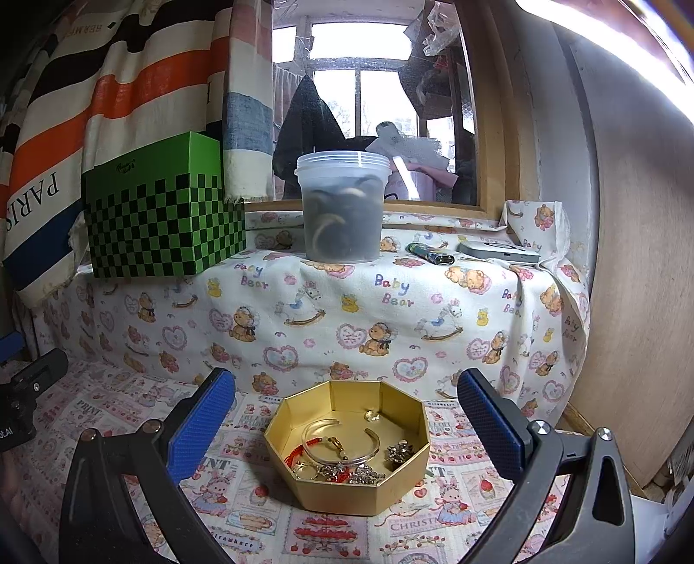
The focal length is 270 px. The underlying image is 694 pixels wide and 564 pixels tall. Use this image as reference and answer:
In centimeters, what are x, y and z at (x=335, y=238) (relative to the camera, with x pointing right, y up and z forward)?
(-1.1, 4.9, 24.1)

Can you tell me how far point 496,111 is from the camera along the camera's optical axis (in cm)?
30.9

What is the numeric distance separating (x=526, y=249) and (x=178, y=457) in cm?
36.9

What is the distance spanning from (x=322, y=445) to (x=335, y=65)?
0.681m

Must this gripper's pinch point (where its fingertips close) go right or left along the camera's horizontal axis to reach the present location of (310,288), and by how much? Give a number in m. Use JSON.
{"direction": "left", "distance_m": 0.034}

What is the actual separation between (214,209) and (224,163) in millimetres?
50

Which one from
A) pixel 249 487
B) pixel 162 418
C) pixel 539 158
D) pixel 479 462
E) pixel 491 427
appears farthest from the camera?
pixel 539 158

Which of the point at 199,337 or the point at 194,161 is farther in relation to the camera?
the point at 199,337

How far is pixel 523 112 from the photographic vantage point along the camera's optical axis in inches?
10.54

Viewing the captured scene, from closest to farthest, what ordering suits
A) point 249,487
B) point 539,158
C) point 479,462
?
point 249,487
point 479,462
point 539,158

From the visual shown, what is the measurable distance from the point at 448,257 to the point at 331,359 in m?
0.151

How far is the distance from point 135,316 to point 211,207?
168 mm

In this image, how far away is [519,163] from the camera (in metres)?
0.297

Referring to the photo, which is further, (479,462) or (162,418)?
(162,418)

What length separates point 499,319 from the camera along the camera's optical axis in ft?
0.787

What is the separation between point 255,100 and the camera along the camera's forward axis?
0.730 ft

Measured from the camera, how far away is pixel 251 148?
235 mm

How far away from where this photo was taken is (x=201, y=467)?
0.524 feet

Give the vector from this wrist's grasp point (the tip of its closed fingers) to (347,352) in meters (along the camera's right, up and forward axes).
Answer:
(-0.001, -0.021, 0.124)

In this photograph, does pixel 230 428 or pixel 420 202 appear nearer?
pixel 230 428

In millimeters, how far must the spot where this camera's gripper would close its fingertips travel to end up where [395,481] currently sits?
86

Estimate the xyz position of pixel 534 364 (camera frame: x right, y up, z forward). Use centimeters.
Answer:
(22.5, -8.7, 25.4)

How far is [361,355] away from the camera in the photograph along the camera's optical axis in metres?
0.255

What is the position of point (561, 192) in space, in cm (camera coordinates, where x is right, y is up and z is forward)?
(29.1, 13.6, 25.6)

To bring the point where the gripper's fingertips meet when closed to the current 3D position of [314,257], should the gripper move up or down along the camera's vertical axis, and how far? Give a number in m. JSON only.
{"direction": "up", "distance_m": 0.071}

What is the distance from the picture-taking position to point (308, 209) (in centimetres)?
24.4

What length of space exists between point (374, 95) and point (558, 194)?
0.409 meters
